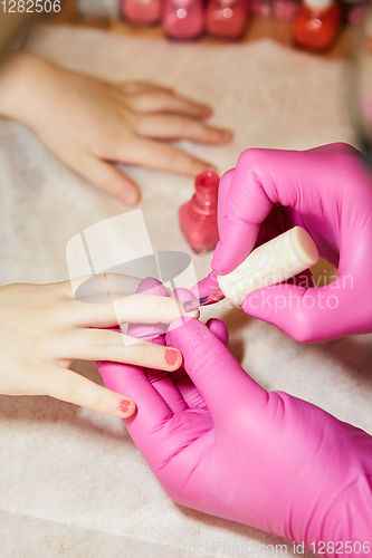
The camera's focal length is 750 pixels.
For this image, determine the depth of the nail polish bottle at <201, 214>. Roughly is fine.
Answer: ~39 cm
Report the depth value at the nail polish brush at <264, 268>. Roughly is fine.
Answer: ~31 cm
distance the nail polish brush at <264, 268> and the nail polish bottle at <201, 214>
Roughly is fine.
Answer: ~9 cm
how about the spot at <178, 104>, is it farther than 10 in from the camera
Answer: Yes
